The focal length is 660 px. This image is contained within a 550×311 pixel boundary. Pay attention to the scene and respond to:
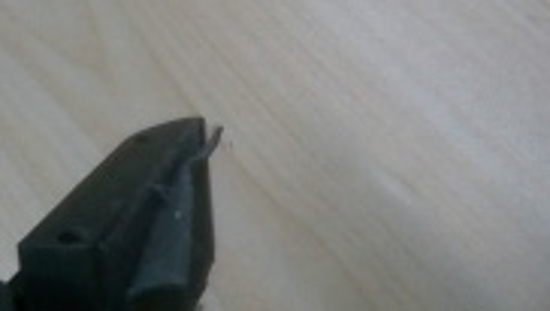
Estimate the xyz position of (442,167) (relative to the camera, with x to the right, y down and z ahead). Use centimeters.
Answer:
(3.5, 0.3, 13.5)

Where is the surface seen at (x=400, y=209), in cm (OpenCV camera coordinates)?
(2.6, 1.1, 13.4)

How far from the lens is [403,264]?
13.0cm

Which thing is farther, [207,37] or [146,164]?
[207,37]

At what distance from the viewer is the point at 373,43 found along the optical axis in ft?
0.487

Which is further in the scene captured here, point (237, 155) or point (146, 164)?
point (237, 155)

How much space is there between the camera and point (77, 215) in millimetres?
74

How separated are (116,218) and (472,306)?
78mm

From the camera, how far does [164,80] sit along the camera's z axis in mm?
159

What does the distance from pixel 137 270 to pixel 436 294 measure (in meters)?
0.070

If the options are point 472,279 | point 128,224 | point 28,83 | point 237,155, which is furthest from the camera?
point 28,83

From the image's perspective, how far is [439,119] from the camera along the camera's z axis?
13.8 centimetres

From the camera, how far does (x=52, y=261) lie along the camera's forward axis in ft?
0.226

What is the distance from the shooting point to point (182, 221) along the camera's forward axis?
0.278 feet

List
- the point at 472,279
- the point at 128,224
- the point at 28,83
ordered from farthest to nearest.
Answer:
the point at 28,83 → the point at 472,279 → the point at 128,224

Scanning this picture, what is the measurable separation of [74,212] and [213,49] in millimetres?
90

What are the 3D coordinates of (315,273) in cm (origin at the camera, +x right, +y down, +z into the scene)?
(0.9, 2.4, 13.4)

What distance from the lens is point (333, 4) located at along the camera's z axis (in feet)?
0.507

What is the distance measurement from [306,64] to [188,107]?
2.9cm

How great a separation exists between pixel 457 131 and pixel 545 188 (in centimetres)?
2.2

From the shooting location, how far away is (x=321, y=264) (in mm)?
134

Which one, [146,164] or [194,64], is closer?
[146,164]
